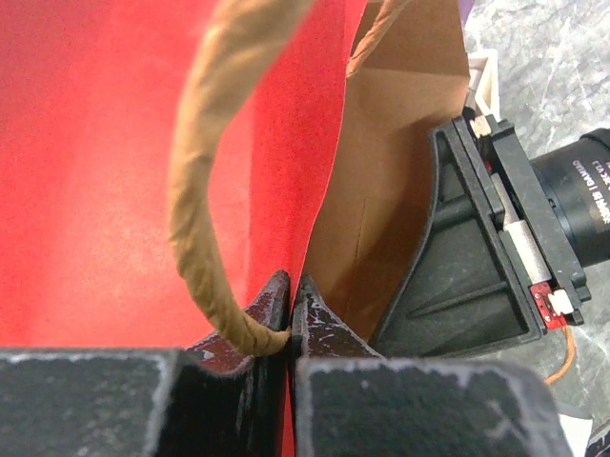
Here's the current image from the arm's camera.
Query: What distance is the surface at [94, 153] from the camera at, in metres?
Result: Somewhere near 0.273 m.
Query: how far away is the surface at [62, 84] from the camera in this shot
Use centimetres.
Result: Roughly 27.6 cm from the viewpoint.
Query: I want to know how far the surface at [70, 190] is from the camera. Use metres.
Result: Somewhere near 0.268 m.
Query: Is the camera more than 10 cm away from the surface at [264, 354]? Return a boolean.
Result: False
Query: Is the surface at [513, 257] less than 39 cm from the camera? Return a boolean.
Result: True
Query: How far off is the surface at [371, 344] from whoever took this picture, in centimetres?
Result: Roughly 19.9 cm from the viewpoint.
